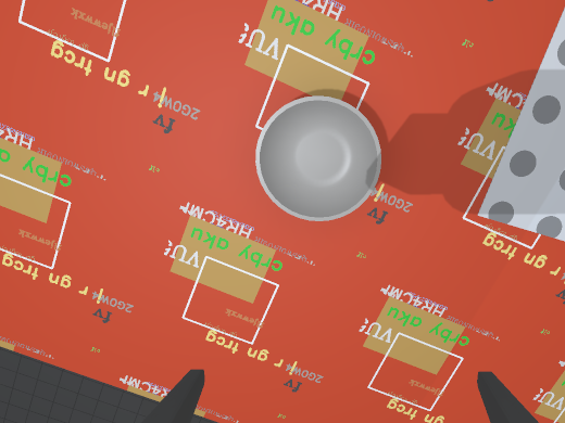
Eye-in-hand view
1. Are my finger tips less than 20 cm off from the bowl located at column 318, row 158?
Nope
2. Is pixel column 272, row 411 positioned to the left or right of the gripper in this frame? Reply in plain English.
Measured against the claw, pixel column 272, row 411 lies left.
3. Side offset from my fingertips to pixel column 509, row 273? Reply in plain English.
To be in line with pixel column 509, row 273, the fingertips should slide 14.4 cm right.
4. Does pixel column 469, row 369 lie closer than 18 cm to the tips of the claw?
Nope
